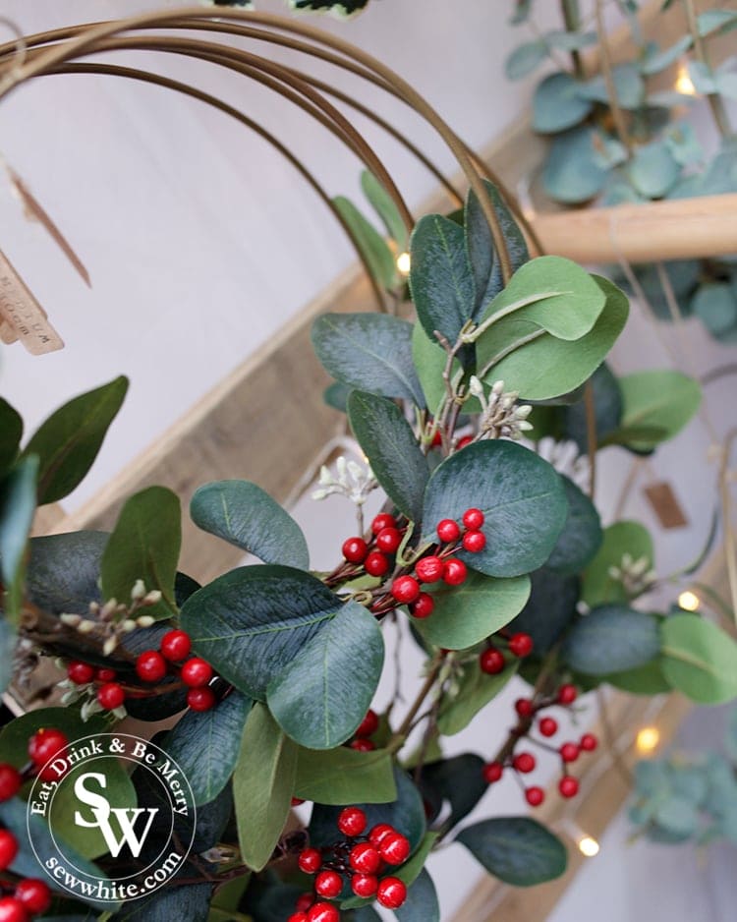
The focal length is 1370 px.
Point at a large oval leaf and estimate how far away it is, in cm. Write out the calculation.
Location: (255, 622)
Edge pixels: (195, 648), (332, 593)
Size in pixels = √((332 - 195)² + (648 - 593)²) = 148 px
True size ≈ 4.8 cm
Distance = focal length · true size / size in pixels = 1370 · 4.8 / 148 = 44.4 cm
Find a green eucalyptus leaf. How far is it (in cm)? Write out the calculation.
Location: (262, 786)
Edge pixels: (256, 869), (266, 708)
Size in pixels = √((266 - 256)² + (869 - 708)²) = 161 px
True size ≈ 5.3 cm
Distance = focal length · true size / size in pixels = 1370 · 5.3 / 161 = 45.1 cm
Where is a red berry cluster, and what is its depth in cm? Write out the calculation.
Location: (353, 868)
Edge pixels: (288, 920), (400, 833)
Size in pixels = √((400 - 288)² + (920 - 833)²) = 142 px
True size ≈ 4.9 cm
Distance = focal length · true size / size in pixels = 1370 · 4.9 / 142 = 47.3 cm
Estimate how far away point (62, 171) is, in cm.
60.9
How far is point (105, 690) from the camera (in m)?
0.44
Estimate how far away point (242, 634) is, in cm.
44.6
